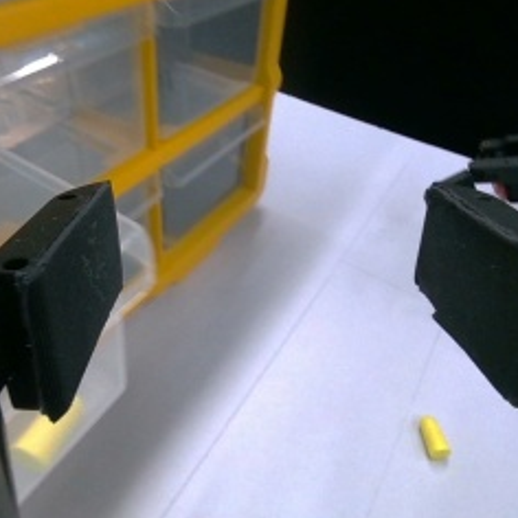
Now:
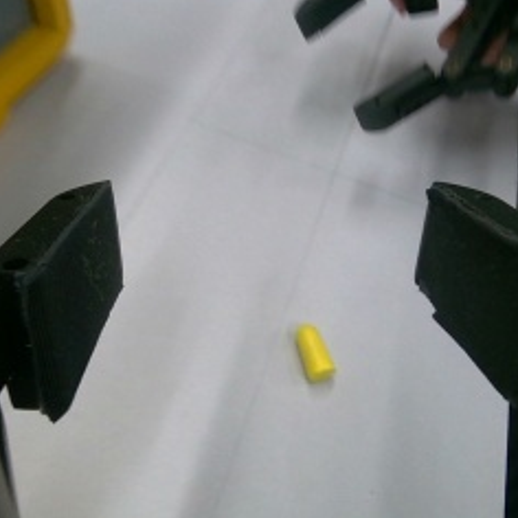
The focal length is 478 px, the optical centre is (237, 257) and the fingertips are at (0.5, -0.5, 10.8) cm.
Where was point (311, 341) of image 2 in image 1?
[431, 428]
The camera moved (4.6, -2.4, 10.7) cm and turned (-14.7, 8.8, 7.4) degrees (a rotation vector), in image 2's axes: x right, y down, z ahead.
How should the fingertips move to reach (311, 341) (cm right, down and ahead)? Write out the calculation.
Same point in image 1: (431, 428)
Lens distortion: small
With the camera's turn undone = (431, 428) rotated by (14.7, -8.8, -7.4) degrees = (353, 275)
Disparity in y = 275 - 341 = -66 px
Pixels from centre = 275 - 257 = 18 px
Depth = (focal length · move down - pixels from centre · move ahead) / disparity = (478 · (-2.4) - 18 · 10.7) / (-66) = (-1147.2 - 192.6) / (-66) = -1339.8 / (-66) = 20.3 cm
Right of the camera = (x - centre x) · depth / focal length = (311 - 237) · 20.3 / 478 = 3.1 cm
Down from the camera = (y - centre y) · depth / focal length = (341 - 257) · 20.3 / 478 = 3.6 cm
Offset = (right, down, depth) - fingertips = (3.1, 3.6, 20.3) - (0.5, -0.5, 10.8) = (2.6, 4.1, 9.5) cm
If I closed now, would that point be between the fingertips? no
